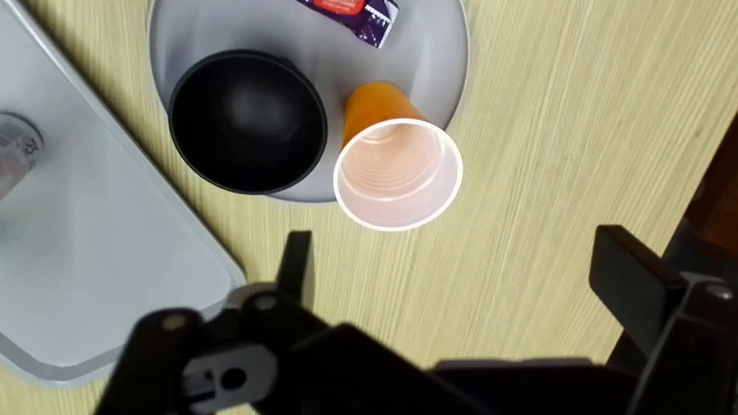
1. What's the as-the-crow-flies distance from the surface at column 583, row 216 to the surface at column 168, row 224?
41.7cm
2. Give me the depth of the surface at column 652, row 115.
48.0cm
3. The surface at column 13, row 45 vs the surface at column 450, row 260: is the first one farther from the camera? Reply YES or NO.
NO
4. Tell me how far into the scene the surface at column 211, row 200 sits, measured from the camera.
50.2cm
5. distance camera the surface at column 201, row 199
50.1cm
